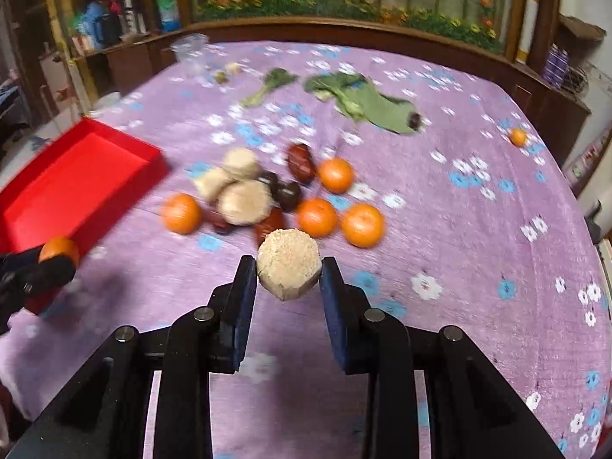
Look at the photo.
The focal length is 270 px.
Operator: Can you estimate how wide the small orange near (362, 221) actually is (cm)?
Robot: 3.5 cm
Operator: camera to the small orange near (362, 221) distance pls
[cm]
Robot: 20.0 cm
